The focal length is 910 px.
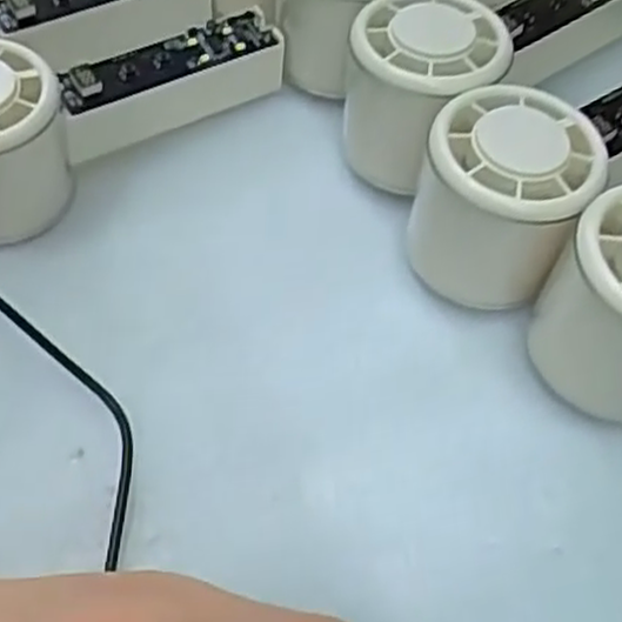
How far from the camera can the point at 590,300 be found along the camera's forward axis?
0.883 feet

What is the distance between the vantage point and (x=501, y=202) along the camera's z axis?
0.931 ft

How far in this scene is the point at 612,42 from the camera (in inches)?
15.71

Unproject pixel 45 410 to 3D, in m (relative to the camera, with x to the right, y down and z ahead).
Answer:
(-0.090, 0.034, 0.307)

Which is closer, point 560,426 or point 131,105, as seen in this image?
point 560,426

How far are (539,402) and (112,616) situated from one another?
0.531 ft

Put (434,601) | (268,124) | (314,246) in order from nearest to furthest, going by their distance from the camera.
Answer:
(434,601)
(314,246)
(268,124)

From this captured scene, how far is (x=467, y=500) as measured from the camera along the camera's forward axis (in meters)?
0.29

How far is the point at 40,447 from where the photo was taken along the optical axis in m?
0.30

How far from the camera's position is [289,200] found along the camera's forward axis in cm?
35.2

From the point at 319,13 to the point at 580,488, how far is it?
0.650 feet

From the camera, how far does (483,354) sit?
1.051 feet

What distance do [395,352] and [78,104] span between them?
0.493 feet

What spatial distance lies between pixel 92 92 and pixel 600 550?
0.24 m

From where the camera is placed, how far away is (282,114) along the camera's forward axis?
15.06 inches

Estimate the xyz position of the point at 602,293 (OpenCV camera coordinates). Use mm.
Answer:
(83, -5, 261)

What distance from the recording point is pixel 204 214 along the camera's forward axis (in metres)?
0.36

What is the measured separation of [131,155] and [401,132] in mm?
114

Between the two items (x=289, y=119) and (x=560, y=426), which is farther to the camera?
(x=289, y=119)

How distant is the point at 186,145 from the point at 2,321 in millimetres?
113

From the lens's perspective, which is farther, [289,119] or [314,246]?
[289,119]

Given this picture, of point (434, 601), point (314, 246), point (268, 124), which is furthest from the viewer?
point (268, 124)

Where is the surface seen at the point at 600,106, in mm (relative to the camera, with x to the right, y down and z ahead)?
(106, -75, 335)
